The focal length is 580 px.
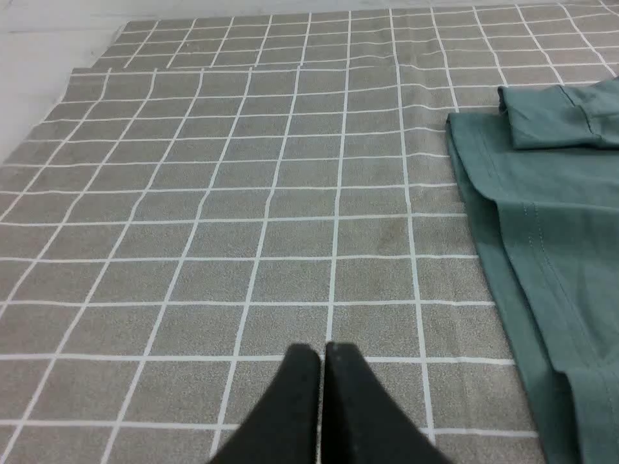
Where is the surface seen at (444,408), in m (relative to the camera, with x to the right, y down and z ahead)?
(0.061, 0.080, 0.264)

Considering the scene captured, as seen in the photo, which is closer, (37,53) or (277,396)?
(277,396)

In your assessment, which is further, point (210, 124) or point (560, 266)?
point (210, 124)

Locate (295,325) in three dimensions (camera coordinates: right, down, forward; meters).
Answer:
(-0.007, 0.050, 0.311)

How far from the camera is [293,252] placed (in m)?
0.361

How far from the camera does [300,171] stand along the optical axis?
437 mm

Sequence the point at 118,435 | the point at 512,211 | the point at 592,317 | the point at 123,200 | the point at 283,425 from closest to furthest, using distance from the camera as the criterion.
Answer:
the point at 283,425 < the point at 118,435 < the point at 592,317 < the point at 512,211 < the point at 123,200

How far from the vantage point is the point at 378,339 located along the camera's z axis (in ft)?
0.982

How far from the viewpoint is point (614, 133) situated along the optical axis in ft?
1.381

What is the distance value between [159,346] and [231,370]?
4.4cm

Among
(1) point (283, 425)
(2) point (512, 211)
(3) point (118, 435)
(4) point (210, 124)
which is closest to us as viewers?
(1) point (283, 425)

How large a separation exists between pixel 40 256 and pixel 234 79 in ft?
0.937

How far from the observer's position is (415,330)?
0.991 feet

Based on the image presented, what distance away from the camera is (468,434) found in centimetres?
25.3

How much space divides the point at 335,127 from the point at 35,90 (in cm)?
33.8

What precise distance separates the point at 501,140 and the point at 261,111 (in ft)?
0.682

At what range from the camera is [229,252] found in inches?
14.40

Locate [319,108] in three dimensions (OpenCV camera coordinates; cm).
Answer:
(0.9, -11.0, 51.8)

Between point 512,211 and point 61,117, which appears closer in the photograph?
point 512,211

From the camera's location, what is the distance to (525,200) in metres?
0.351

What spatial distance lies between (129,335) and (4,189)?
209mm

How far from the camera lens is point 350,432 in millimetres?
82

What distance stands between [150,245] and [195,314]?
0.077 meters
